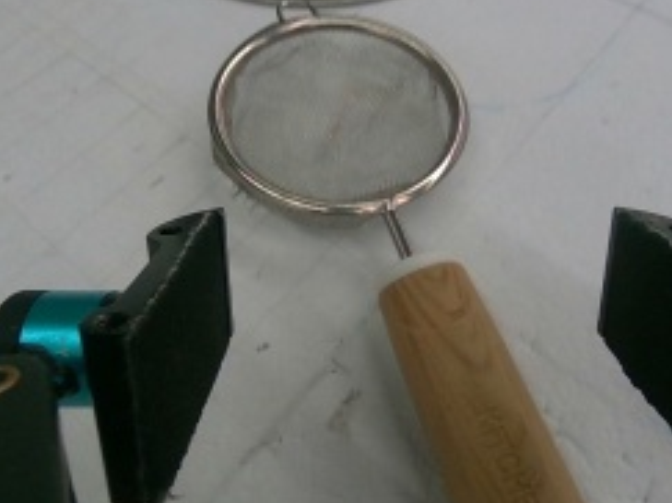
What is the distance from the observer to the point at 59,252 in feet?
0.526

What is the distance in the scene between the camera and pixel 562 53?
0.604ft

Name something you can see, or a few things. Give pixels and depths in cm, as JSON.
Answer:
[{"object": "pale wooden handle", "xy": [482, 399], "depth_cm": 11.5}]

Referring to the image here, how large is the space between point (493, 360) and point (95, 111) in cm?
13.9

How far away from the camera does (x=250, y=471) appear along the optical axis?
13.0cm

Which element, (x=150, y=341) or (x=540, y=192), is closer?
(x=150, y=341)

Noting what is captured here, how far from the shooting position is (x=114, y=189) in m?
0.169

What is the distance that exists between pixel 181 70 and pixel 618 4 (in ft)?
0.478

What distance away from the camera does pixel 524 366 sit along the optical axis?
5.40 inches

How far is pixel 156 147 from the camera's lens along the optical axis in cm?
17.6

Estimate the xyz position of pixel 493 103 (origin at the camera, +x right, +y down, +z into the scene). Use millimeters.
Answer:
(47, -44, 176)

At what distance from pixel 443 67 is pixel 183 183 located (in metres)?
0.083

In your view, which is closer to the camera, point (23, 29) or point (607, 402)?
point (607, 402)

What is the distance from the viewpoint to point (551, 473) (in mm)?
110

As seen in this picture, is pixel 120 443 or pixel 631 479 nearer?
pixel 120 443

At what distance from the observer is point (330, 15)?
0.643 feet

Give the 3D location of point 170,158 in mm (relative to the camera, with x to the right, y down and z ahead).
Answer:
(-48, -27, 173)

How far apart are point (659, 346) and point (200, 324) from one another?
6.7 cm
